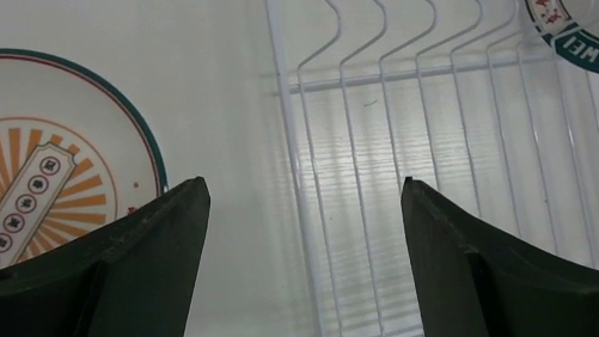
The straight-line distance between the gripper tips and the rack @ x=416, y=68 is 25.1cm.
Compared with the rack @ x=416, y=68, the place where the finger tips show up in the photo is lower.
